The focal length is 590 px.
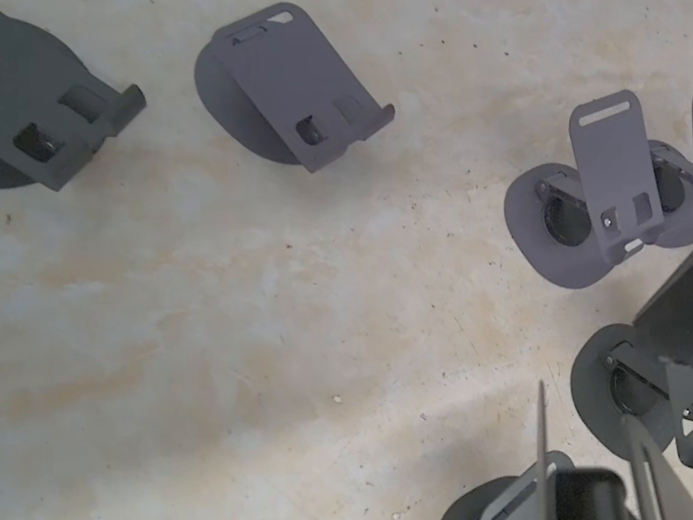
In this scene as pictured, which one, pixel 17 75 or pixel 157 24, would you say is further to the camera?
pixel 157 24

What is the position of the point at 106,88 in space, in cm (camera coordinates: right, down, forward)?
(-10.3, -6.9, 34.3)

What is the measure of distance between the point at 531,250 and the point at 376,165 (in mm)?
104

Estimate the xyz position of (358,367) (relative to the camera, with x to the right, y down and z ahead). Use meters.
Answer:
(0.008, 0.054, 0.318)

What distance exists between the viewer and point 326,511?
0.285 metres

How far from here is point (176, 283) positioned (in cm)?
32.3

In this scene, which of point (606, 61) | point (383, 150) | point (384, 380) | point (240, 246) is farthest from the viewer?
point (606, 61)

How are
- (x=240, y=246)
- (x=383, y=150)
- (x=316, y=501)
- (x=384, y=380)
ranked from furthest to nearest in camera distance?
(x=383, y=150) > (x=240, y=246) > (x=384, y=380) > (x=316, y=501)

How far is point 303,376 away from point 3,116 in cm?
15.9

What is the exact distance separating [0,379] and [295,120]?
0.568 feet

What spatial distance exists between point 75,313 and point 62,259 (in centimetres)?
2.5

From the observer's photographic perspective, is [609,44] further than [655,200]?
Yes

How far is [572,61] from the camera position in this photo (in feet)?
1.438

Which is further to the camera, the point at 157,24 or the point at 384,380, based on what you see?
the point at 157,24

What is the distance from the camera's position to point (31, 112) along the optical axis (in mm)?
328

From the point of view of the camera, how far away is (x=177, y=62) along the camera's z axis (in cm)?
37.6

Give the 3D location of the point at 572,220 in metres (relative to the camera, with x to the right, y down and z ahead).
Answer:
(0.147, -0.026, 0.374)

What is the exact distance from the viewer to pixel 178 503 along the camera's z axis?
0.280 metres

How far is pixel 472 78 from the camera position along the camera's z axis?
0.412m

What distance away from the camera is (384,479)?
29.4cm

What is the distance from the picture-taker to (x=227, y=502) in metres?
0.282

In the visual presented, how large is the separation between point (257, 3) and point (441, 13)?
0.115 m
